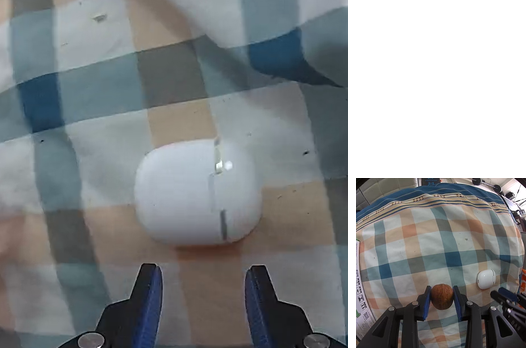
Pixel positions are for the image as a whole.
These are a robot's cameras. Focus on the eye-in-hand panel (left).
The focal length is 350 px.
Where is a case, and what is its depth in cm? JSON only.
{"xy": [198, 191], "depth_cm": 12.6}
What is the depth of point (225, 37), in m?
0.132
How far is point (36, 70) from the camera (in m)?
0.160
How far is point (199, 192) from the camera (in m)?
0.126
